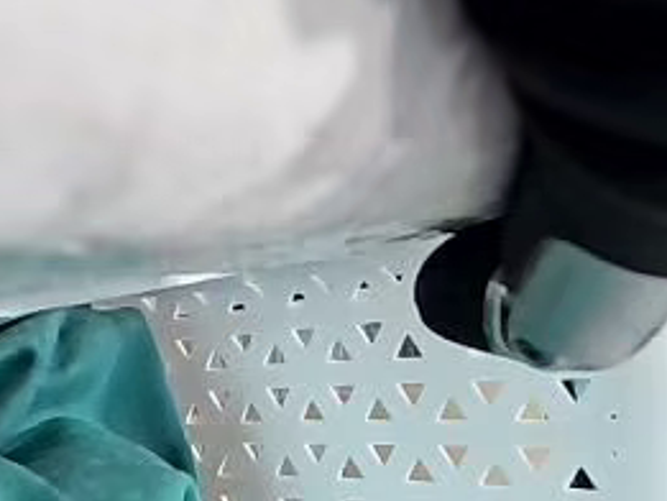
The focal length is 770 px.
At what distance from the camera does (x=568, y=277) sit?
0.08 m

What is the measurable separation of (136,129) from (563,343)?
56mm

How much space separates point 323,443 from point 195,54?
133mm

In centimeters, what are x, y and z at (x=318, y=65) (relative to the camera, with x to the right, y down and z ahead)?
(-0.1, -1.5, 6.2)

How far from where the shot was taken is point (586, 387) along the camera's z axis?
152 millimetres

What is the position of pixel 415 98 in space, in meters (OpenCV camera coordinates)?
(0.007, -0.013, 0.068)

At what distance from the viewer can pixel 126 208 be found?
0.205 feet

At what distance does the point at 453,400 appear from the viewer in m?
0.16

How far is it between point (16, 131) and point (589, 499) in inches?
5.39

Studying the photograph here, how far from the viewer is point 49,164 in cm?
5.6

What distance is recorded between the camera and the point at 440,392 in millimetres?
165

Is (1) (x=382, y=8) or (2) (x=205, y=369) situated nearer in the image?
(1) (x=382, y=8)

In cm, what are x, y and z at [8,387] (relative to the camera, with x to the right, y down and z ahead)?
(-5.0, 2.1, 11.3)

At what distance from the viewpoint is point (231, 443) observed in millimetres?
183

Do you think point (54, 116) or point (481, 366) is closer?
point (54, 116)

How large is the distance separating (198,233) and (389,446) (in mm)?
113

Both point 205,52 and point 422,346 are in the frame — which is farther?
point 422,346

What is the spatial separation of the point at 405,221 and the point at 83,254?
0.03m

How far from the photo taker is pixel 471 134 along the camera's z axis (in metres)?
0.07

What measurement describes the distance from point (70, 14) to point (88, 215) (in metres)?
0.02

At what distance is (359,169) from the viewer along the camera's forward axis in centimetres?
7.1
